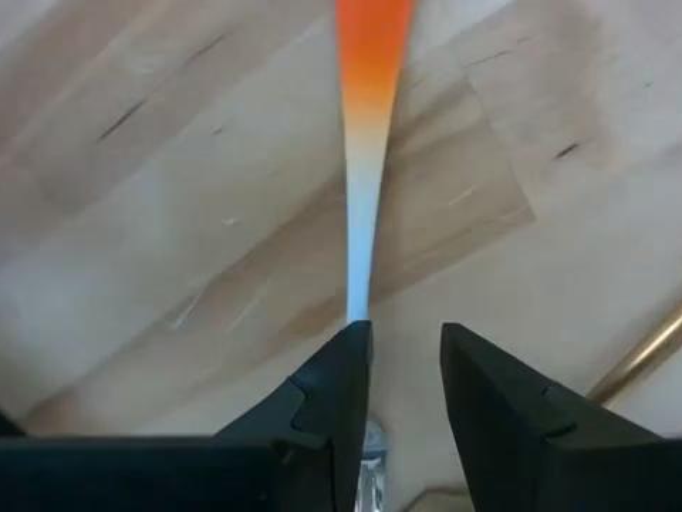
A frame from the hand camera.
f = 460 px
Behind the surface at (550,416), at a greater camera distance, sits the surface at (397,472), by 8 centimetres.
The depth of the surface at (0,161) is 11 centimetres.
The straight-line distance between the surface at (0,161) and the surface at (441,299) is 11 centimetres.
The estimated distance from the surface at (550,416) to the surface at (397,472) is 9 centimetres.
